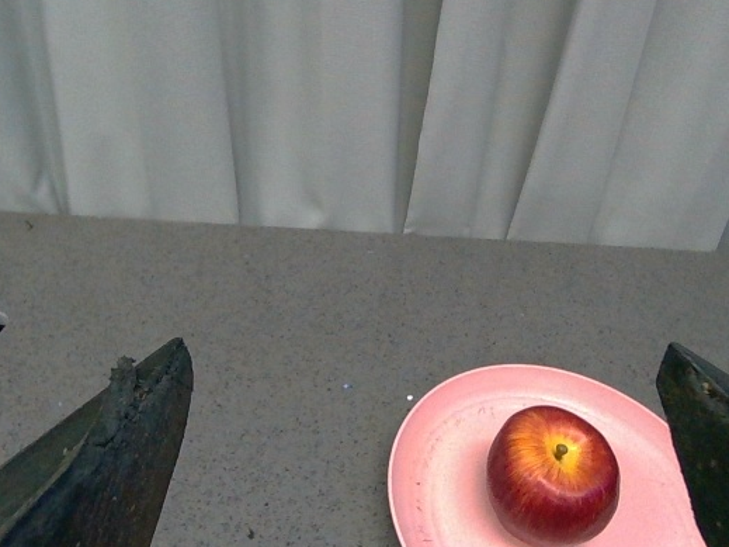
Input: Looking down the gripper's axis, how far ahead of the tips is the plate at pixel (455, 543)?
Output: The gripper's remaining advance to be level with the plate at pixel (455, 543) is 13.9 cm.
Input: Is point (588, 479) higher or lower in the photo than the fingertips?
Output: In the photo, point (588, 479) appears lower than the fingertips.
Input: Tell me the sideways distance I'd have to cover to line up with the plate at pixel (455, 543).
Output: In the left-right direction, the plate at pixel (455, 543) is displaced from the claw by 4.6 cm to the right.
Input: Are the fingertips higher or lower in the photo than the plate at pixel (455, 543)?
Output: In the photo, the fingertips appear higher than the plate at pixel (455, 543).
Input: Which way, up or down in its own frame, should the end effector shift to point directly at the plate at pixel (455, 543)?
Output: In the gripper's own frame, pointing straight at the plate at pixel (455, 543) requires the gripper to move down.
